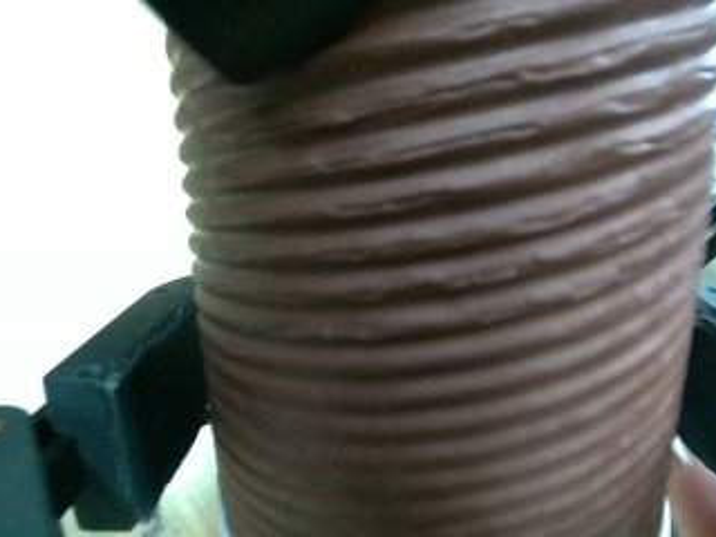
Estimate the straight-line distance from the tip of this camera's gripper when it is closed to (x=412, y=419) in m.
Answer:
0.06

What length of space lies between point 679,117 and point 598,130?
12mm

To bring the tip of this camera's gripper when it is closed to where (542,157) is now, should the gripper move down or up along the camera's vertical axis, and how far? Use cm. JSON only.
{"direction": "up", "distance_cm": 1.8}

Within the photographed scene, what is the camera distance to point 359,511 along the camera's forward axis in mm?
62

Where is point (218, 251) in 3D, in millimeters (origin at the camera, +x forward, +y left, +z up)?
(63, 17, 2)

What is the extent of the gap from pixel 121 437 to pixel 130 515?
13 mm

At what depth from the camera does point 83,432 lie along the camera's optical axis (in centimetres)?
6.5

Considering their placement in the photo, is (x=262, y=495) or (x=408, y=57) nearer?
(x=408, y=57)

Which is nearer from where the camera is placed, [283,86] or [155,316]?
[283,86]

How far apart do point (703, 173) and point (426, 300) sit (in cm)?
3.9

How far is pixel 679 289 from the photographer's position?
0.197ft

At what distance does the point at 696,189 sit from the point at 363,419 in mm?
50

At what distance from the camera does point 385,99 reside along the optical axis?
48 millimetres

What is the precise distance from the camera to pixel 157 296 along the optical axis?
87mm

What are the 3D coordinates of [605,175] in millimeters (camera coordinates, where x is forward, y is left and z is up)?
(51, -27, 10)

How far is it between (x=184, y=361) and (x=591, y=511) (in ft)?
0.21

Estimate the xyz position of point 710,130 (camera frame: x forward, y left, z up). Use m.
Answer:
(0.057, -0.043, 0.017)

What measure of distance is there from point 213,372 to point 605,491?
5.6 cm

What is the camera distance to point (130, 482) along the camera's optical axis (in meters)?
0.07

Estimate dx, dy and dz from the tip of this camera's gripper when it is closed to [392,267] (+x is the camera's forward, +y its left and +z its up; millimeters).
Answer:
(-59, 13, 7)

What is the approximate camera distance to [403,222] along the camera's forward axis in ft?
0.17

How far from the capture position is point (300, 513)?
0.07 meters

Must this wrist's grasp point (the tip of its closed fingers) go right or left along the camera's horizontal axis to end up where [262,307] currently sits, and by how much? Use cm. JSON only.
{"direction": "left", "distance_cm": 2.8}

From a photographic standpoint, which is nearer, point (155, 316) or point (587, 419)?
point (587, 419)

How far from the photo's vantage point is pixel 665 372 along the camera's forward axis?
63 mm
